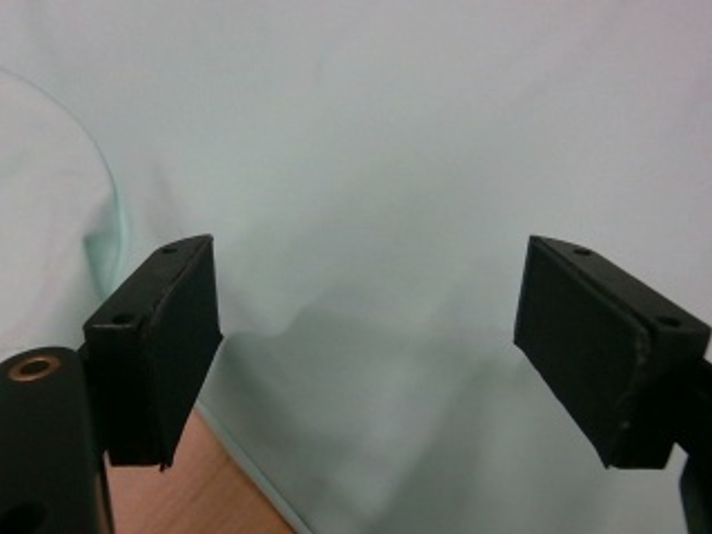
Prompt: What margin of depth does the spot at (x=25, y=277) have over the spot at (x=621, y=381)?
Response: ~54 millimeters.

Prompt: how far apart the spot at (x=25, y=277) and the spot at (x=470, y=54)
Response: ~156 millimeters.

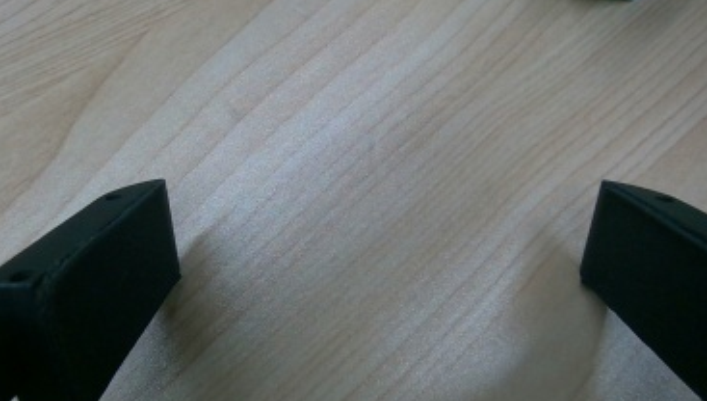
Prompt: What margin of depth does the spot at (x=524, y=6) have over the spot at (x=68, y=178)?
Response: ~25 millimeters.

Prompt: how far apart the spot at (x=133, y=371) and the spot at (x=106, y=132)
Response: ~62 millimeters.

